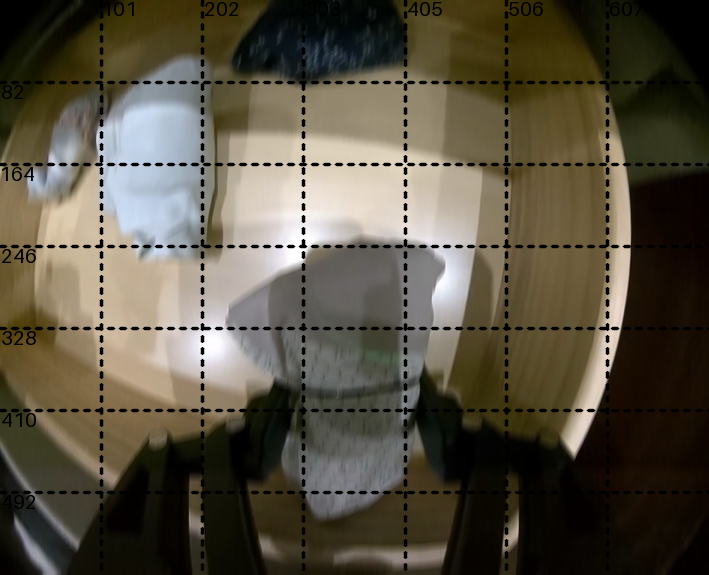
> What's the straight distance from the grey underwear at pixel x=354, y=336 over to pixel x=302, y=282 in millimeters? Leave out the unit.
26
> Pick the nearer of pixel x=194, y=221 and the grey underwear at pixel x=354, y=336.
grey underwear at pixel x=354, y=336
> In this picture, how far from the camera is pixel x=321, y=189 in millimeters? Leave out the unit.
123
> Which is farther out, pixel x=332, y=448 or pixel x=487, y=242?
pixel x=487, y=242
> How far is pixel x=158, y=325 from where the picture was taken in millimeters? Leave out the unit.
135
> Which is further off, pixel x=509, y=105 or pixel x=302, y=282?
pixel x=509, y=105
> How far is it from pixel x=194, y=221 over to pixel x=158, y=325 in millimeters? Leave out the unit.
71
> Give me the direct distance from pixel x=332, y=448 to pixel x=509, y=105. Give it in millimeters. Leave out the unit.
204
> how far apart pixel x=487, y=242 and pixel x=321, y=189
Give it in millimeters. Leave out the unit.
89
